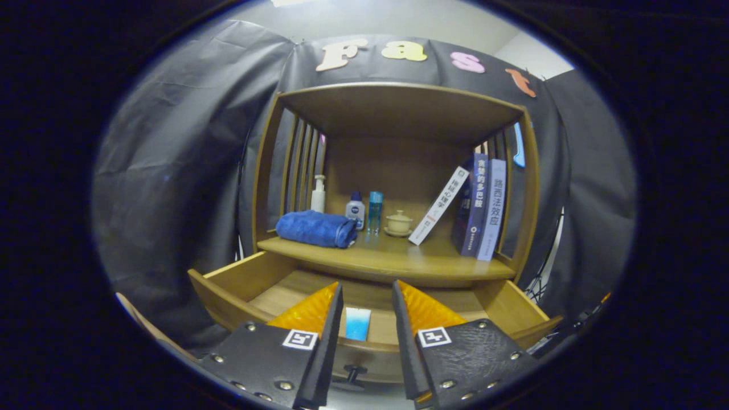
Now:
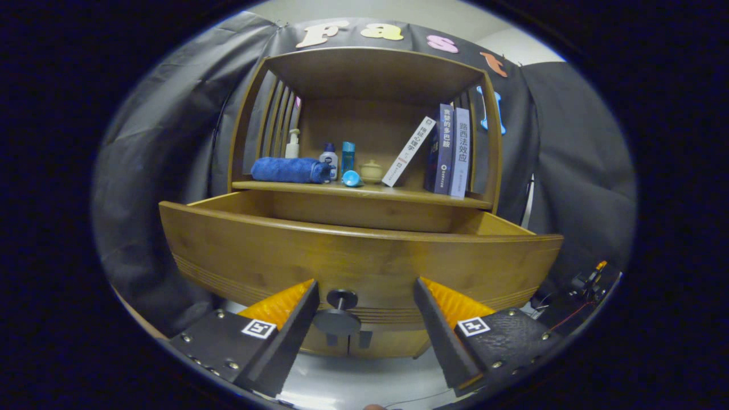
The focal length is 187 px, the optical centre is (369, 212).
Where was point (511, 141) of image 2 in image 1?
[545, 173]
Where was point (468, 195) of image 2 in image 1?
[495, 256]
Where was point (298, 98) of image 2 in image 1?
[322, 135]
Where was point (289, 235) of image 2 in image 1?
hidden
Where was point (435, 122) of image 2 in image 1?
[468, 173]
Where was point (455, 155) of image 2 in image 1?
[486, 217]
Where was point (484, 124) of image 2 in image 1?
[519, 161]
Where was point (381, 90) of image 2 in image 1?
[409, 129]
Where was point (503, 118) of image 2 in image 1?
[535, 149]
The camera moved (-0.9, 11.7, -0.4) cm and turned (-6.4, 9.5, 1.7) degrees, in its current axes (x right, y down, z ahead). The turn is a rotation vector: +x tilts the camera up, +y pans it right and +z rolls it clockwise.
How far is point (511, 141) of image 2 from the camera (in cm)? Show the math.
In image 1: (545, 173)
Lens distortion: too large to triangulate
Depth by eye ≈ 65.5 cm
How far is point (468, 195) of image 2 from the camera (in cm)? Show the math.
In image 1: (495, 256)
Lens distortion: too large to triangulate
Depth by eye ≈ 40.8 cm
